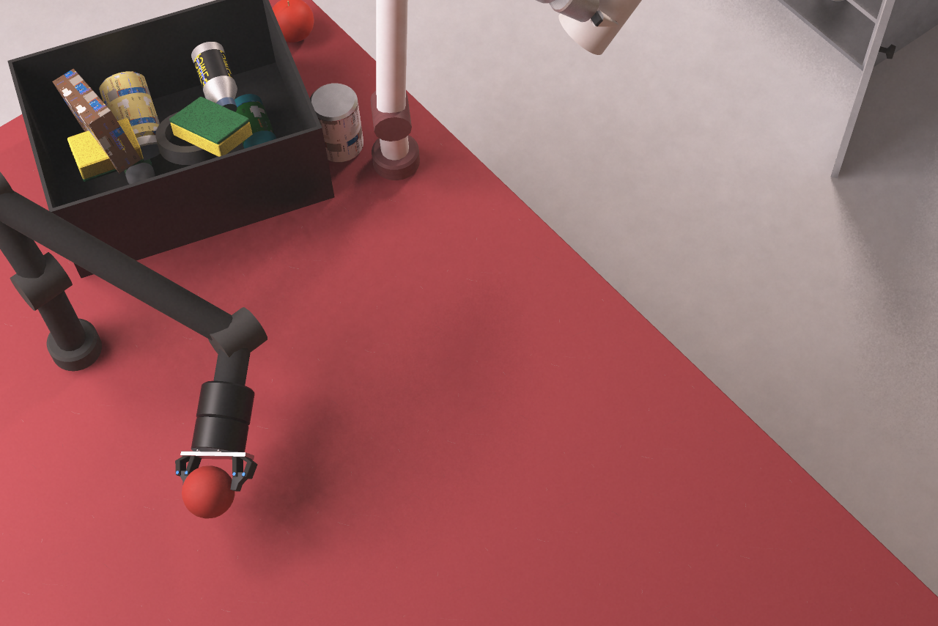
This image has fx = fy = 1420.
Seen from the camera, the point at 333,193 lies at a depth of 219 cm.
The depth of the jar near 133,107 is 214 cm.
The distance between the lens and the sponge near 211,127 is 207 cm.
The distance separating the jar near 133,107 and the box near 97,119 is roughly 13 cm.
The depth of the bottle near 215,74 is 214 cm.
